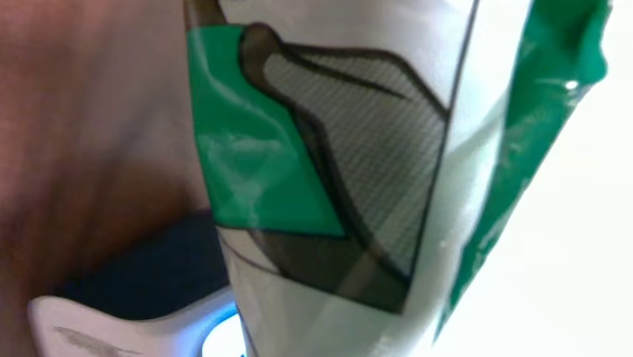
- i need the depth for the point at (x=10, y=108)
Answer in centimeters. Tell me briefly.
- Roughly 11.1 cm from the viewpoint.
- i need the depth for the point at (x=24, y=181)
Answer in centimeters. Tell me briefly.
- Roughly 12.2 cm from the viewpoint.
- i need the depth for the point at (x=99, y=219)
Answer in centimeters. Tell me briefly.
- Roughly 15.4 cm from the viewpoint.
